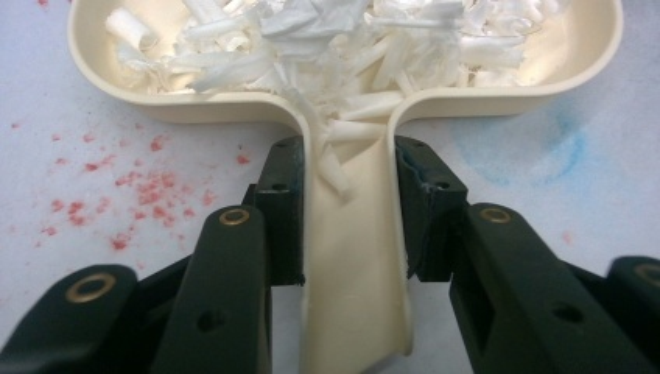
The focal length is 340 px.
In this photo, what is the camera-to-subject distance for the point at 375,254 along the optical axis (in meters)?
0.091

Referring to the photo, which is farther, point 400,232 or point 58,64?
point 58,64

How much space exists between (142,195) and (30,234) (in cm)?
4.1

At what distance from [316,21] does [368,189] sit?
0.151 feet

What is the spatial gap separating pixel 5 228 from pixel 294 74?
11.7cm

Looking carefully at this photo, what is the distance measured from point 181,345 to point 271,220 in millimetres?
30

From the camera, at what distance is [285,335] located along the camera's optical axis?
10.7 cm

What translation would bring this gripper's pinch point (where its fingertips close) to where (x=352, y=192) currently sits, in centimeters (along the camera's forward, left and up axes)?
(-1.2, -0.2, -0.6)

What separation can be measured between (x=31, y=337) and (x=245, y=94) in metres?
0.066

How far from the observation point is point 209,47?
3.92 inches

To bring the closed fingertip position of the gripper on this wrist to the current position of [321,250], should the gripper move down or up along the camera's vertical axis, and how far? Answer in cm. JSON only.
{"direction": "down", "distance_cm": 2.2}

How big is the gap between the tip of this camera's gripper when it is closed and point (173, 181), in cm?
6.1

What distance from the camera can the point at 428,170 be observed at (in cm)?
7.1

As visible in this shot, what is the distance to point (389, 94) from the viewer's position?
0.315 ft

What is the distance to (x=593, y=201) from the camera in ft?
0.371

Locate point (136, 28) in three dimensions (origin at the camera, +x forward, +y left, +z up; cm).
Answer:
(10.5, 6.1, 5.0)

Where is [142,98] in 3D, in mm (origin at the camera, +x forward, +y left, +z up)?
(89, 50, 23)

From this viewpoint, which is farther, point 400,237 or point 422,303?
point 422,303

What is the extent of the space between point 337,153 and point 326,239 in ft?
0.080

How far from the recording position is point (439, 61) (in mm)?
96

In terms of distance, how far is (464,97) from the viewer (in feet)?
0.294

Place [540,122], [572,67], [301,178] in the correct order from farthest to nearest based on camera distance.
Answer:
[540,122]
[572,67]
[301,178]

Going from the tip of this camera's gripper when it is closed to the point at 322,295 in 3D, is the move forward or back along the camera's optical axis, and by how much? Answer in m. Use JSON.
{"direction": "back", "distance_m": 0.018}

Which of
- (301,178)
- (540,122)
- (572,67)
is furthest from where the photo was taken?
(540,122)

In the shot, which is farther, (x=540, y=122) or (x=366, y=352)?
(x=540, y=122)

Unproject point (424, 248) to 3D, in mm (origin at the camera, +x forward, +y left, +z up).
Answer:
(68, -19, -12)

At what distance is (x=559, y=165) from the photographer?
0.381ft
